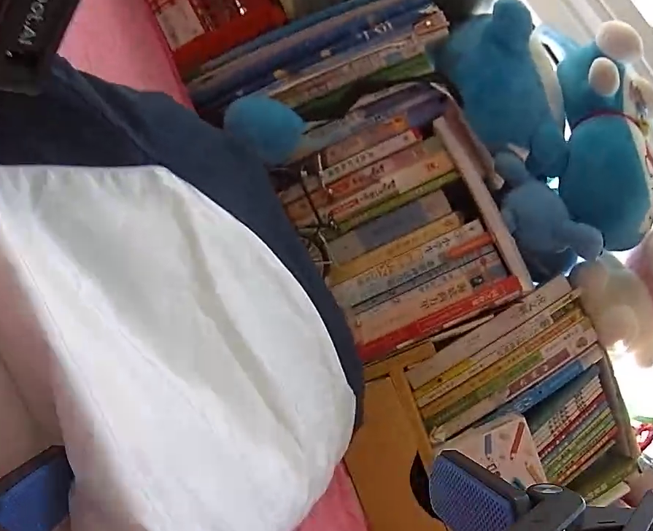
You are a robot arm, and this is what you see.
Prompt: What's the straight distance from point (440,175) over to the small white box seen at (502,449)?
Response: 10.9 in

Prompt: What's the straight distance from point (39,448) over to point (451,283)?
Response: 18.6 in

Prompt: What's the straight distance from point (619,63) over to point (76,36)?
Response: 21.3 in

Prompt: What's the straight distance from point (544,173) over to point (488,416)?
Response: 10.5 in

